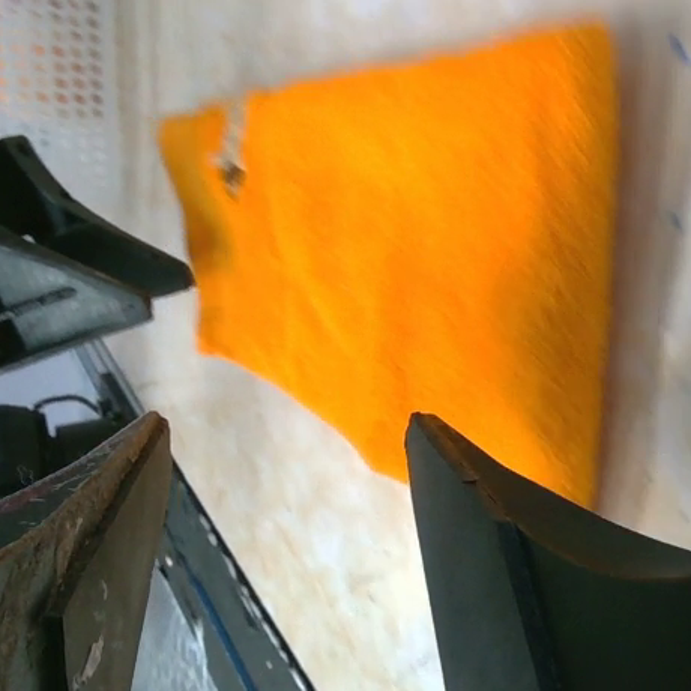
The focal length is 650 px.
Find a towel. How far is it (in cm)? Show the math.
Location: (400, 241)
Edges: (389, 66), (389, 475)
Size in pixels = 475 - 66 = 409 px
Real size ≈ 12.9 cm
Depth = focal length · real size / size in pixels = 650 · 12.9 / 409 = 20.5 cm
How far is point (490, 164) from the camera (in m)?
0.162
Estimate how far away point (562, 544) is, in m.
0.075
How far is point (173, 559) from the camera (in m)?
0.521
